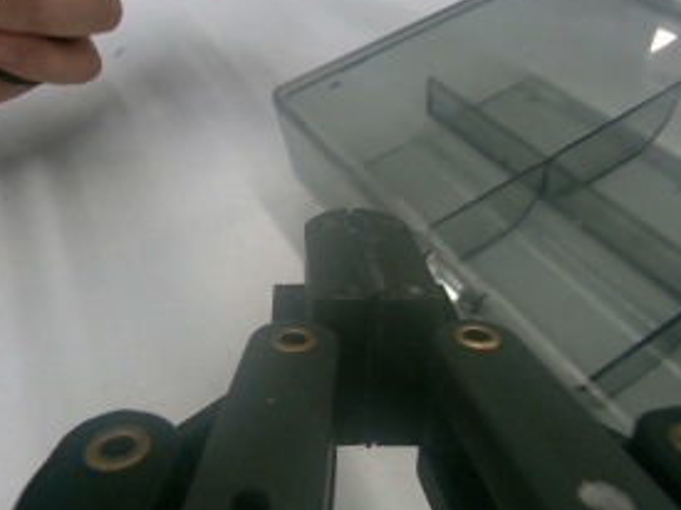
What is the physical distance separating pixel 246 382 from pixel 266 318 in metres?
0.113

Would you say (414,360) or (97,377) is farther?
(97,377)

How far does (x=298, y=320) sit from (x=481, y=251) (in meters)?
0.116

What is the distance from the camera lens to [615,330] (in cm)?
15.7

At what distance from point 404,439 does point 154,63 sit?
271 millimetres

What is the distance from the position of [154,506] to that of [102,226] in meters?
0.187

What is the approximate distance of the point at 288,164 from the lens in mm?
224

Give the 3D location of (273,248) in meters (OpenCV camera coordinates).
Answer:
(-0.024, -0.002, 0.195)

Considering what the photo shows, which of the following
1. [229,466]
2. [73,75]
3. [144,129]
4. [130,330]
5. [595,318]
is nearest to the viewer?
[229,466]

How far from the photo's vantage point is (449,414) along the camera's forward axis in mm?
65

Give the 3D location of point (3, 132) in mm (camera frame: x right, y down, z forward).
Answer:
(-173, -63, 267)

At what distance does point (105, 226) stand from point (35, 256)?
29 millimetres

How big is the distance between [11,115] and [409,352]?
0.286 meters

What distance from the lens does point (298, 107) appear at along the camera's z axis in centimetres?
17.4

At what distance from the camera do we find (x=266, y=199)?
21.2 cm

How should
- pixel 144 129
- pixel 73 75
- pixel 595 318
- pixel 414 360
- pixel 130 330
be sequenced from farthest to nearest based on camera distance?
pixel 144 129
pixel 73 75
pixel 130 330
pixel 595 318
pixel 414 360

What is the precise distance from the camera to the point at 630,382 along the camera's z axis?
146 millimetres

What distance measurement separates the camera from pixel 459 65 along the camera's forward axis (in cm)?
20.6

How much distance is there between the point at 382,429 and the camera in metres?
0.081

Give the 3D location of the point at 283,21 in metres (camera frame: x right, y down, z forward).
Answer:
(-0.032, -0.129, 0.297)

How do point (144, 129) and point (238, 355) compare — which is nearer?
point (238, 355)

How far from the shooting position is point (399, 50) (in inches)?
7.26

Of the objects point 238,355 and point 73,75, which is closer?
point 238,355
